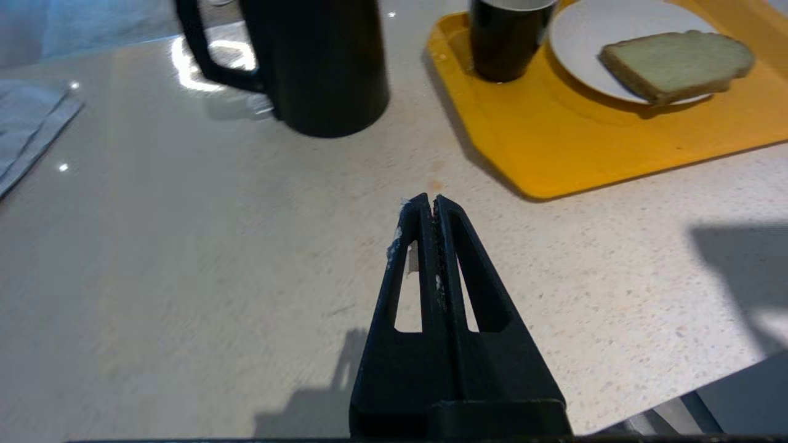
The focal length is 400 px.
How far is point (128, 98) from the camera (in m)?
0.473
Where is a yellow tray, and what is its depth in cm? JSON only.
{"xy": [570, 140], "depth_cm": 42.4}
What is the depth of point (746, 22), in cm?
49.6
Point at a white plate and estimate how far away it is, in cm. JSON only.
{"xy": [595, 23], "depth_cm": 50.6}
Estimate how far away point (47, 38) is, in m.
1.824
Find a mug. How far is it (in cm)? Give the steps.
Location: (510, 22)
Opposite edges: (471, 40), (541, 40)
Span in pixels = 541 - 471 = 70 px
Physical span ≈ 7.6 cm
Depth = focal length · physical span / span in pixels = 400 · 7.6 / 70 = 43.4 cm
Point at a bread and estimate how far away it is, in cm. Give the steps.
Location: (674, 66)
Opposite edges: (616, 78), (750, 51)
Span in pixels = √((750 - 616)² + (78 - 51)²) = 137 px
Physical span ≈ 14.9 cm
Depth = focal length · physical span / span in pixels = 400 · 14.9 / 137 = 43.5 cm
